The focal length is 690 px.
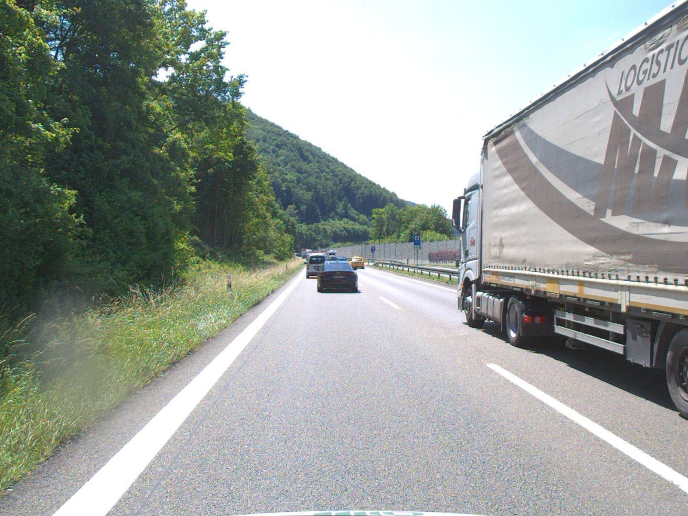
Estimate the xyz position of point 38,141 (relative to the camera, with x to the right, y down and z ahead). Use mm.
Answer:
(-5666, -2067, 12776)

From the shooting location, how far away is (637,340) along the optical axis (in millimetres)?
8213

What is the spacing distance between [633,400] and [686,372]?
2.47 feet

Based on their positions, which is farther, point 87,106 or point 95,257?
point 87,106

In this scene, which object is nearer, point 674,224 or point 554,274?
point 674,224

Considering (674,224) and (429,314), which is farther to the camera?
(429,314)

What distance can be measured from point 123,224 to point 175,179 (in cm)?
752

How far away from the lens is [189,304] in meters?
16.8

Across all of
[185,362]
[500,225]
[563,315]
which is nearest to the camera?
[185,362]

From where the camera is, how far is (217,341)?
13.0m

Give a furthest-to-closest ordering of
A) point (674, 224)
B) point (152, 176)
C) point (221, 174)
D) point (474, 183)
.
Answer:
1. point (221, 174)
2. point (152, 176)
3. point (474, 183)
4. point (674, 224)

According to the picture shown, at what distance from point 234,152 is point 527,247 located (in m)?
64.6

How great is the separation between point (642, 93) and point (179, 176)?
22.6 metres

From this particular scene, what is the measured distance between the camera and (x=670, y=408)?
7.44m

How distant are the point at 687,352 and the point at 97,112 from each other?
2150 centimetres

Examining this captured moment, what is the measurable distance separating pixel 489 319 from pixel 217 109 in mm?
55895

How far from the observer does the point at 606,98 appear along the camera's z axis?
8.70 metres

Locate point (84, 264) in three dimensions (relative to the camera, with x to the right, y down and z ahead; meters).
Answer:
(-6.93, 0.16, 18.38)

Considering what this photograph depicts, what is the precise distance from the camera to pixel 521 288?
1212 centimetres

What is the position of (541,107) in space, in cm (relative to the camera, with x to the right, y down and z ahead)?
(318, -232, 1124)

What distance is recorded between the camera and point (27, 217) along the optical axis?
1350cm

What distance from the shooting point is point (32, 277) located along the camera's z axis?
572 inches

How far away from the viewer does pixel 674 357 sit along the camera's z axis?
7215 mm
